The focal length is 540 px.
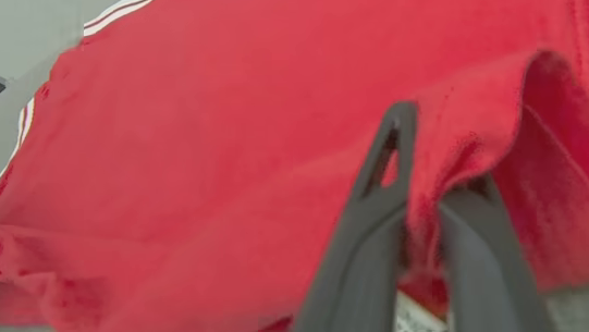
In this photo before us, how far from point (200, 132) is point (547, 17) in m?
0.166

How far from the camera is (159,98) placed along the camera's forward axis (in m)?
0.308

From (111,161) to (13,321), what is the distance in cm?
8.7

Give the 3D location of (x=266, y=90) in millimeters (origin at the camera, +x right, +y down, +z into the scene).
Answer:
(-12, -33, 236)

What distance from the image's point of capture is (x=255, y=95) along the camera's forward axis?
0.241 meters

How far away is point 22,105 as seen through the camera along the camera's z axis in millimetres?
539

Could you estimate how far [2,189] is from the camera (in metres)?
0.402

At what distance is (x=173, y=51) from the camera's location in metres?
0.327

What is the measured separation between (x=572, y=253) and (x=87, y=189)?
263 mm

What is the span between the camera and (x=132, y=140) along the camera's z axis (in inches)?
12.06

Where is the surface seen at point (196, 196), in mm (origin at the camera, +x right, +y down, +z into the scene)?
(-39, 11, 238)

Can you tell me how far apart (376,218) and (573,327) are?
68 millimetres

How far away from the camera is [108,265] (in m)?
0.253

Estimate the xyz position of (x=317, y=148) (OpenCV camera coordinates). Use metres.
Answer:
(0.008, -0.007, 0.197)

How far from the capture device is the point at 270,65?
0.797ft

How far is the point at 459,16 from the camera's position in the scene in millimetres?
172

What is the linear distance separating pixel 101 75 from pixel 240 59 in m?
0.159
